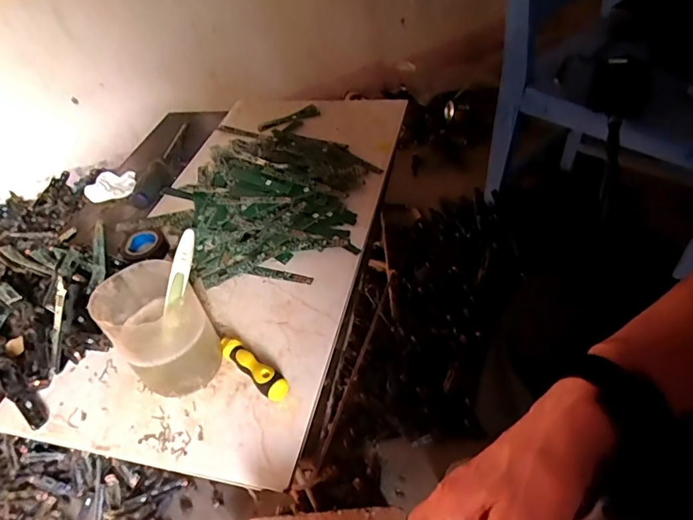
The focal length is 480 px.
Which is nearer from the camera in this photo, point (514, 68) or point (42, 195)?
point (514, 68)

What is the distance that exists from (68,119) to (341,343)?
3.753 ft

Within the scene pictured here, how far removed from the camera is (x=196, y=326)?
391mm

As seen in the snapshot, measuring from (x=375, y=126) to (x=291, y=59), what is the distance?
0.772 meters

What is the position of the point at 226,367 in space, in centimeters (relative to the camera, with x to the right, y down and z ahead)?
(-11.1, 9.9, 44.2)

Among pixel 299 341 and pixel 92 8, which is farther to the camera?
pixel 92 8

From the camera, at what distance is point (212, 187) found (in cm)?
61.6

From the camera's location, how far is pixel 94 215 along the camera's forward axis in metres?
0.644

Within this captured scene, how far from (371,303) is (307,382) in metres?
0.563

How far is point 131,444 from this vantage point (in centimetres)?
40.0

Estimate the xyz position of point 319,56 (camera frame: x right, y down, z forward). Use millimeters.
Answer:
(-75, -567, 1328)

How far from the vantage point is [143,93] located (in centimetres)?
127.4

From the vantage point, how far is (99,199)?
66.4 cm

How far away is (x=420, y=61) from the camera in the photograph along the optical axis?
129.8cm

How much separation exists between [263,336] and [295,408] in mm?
86

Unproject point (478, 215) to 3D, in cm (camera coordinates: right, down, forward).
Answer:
(24.4, -8.1, 88.0)

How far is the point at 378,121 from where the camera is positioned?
68.8 centimetres

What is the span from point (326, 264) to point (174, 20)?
39.00 inches

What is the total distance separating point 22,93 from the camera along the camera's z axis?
3.818 feet

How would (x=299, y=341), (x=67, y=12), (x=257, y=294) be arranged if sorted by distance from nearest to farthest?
(x=299, y=341) < (x=257, y=294) < (x=67, y=12)

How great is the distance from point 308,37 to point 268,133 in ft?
2.299

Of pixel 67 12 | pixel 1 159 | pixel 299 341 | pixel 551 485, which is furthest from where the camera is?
pixel 1 159
